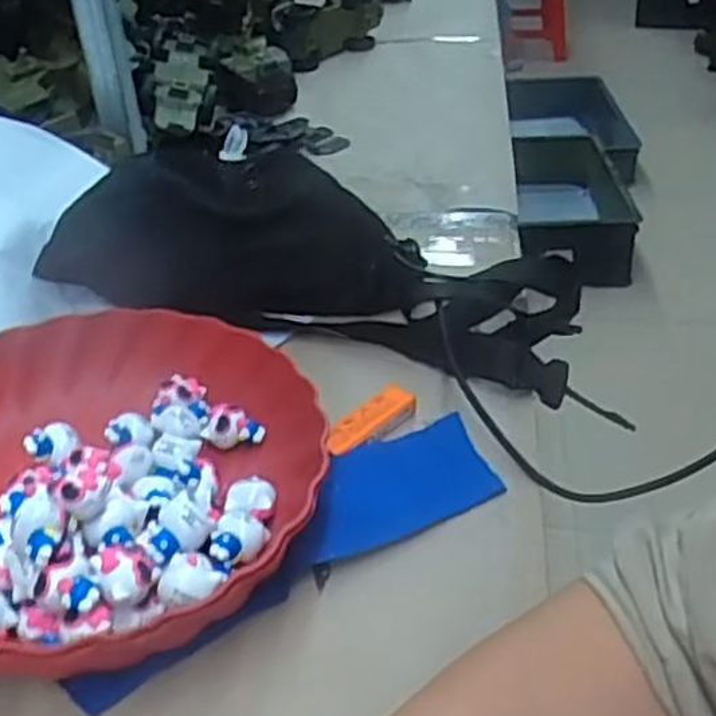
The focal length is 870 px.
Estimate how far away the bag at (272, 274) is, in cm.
62.1
